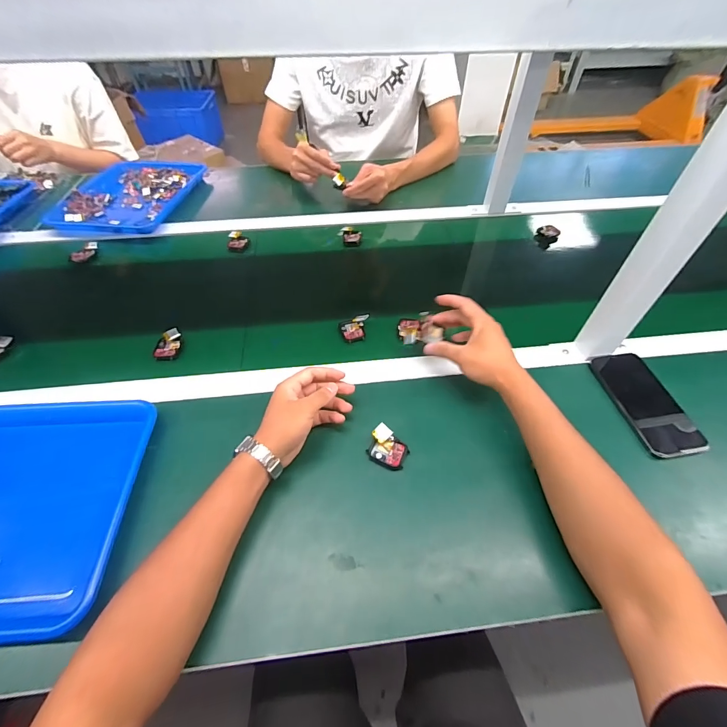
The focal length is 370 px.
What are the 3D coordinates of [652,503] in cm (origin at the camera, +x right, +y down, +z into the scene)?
(34.3, 16.6, 43.7)

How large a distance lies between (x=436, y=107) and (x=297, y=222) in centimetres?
44.8

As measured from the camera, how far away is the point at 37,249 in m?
0.850

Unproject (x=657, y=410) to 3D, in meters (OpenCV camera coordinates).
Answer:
(0.387, 0.063, 0.485)

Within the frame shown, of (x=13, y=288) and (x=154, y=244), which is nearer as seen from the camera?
(x=154, y=244)

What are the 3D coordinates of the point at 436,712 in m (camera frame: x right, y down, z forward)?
(0.094, 0.449, 0.474)

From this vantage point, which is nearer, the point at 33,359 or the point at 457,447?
the point at 457,447

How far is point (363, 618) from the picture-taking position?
35.0 cm

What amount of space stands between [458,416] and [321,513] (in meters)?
0.213

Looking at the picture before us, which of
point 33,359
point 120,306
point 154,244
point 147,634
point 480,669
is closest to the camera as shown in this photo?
point 147,634

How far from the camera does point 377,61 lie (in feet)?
2.831

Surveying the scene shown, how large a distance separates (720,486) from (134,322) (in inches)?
49.50

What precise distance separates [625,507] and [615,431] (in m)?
0.188

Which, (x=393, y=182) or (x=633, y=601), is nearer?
(x=633, y=601)

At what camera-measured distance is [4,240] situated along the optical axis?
73.5 cm

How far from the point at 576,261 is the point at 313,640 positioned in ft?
2.568

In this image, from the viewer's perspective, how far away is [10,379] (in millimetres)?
572

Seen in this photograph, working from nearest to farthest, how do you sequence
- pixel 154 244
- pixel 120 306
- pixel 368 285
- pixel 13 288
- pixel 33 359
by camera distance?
pixel 33 359 → pixel 154 244 → pixel 13 288 → pixel 120 306 → pixel 368 285

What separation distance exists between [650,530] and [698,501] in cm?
17.0

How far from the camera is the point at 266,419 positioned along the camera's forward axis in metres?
0.416

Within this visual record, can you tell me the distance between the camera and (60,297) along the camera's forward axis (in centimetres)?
93.5

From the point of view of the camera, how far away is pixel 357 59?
0.858 meters

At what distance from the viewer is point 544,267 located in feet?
2.625
